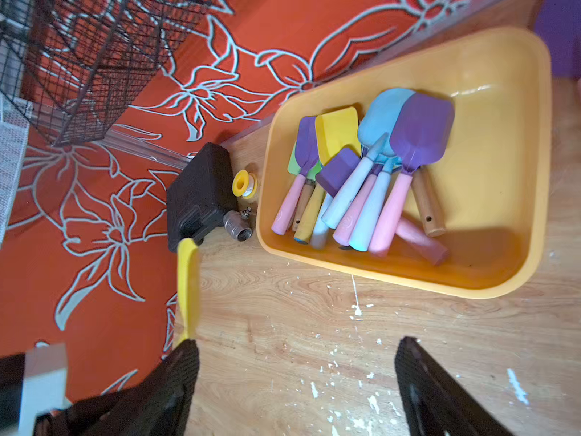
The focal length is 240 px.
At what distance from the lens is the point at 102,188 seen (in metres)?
0.66

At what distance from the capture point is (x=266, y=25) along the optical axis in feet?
1.27

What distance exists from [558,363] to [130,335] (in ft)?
2.67

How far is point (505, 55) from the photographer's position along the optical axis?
24.0cm

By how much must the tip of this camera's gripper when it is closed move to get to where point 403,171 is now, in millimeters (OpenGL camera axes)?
(137, 103, -201)

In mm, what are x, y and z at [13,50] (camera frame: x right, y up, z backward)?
(-430, 243, -387)

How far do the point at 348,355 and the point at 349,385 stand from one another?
0.04 metres

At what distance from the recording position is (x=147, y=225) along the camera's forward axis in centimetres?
72.9

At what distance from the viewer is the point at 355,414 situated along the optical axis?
338 millimetres

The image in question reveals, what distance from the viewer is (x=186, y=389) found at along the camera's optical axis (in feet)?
0.29

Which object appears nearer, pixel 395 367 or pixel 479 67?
pixel 395 367

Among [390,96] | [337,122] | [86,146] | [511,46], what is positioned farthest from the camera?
[86,146]

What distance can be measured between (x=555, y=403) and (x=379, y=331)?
0.546 ft

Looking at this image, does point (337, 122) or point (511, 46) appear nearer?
point (511, 46)

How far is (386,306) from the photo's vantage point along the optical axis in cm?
33.1

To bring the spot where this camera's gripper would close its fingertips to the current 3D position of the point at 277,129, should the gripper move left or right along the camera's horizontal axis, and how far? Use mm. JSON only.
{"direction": "left", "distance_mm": 26}

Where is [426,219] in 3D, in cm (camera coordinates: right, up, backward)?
(16.2, -0.2, -28.4)

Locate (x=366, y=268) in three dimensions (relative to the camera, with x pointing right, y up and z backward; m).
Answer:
(0.091, -0.056, -0.288)

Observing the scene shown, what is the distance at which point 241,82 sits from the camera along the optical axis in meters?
0.50

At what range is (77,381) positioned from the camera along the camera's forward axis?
57.6cm

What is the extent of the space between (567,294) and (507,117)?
180 mm

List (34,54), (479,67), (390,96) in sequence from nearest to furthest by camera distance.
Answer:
(479,67) → (390,96) → (34,54)

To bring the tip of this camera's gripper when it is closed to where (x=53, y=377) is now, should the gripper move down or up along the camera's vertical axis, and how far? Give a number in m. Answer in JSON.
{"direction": "down", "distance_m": 0.061}

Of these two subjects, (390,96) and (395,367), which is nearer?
(395,367)

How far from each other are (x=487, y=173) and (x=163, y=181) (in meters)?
0.81

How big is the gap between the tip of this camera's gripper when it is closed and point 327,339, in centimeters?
31.8

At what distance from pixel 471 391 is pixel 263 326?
330 mm
